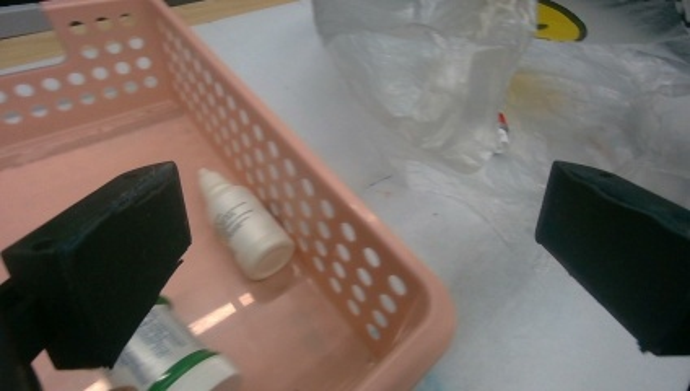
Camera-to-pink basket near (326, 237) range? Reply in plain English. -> As far as I can tell, the pink basket near (326, 237) is 0.169 m from the camera.
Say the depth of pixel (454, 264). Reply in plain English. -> The range from the camera to pixel (454, 264) is 0.224 m.
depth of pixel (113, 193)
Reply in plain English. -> From the lens, pixel (113, 193) is about 0.066 m away.
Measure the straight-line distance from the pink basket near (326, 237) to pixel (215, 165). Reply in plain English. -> From the pink basket near (326, 237) to pixel (215, 165) it is 0.127 m.
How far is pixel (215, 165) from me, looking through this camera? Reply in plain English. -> The range from the camera to pixel (215, 165) is 0.254 m.
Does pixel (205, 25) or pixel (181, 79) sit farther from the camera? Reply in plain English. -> Of pixel (205, 25) and pixel (181, 79), the one farther from the camera is pixel (205, 25).
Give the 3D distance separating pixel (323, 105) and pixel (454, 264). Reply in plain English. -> The Euclidean distance from pixel (323, 105) to pixel (454, 264) measures 0.176 m.
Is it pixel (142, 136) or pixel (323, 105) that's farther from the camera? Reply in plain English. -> In terms of distance to the camera, between pixel (142, 136) and pixel (323, 105) the larger belongs to pixel (323, 105).
